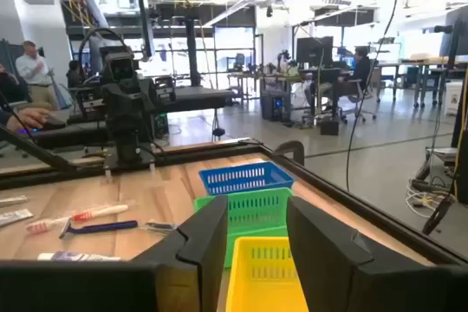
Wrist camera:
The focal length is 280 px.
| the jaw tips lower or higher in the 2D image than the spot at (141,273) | Higher. |
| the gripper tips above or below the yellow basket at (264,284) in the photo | Above. |
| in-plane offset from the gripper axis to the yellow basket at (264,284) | Right 22mm, down 195mm. |
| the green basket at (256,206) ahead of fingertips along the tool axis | 291mm. |
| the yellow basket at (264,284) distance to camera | 323mm. |
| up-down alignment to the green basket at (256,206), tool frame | Down 172mm. |
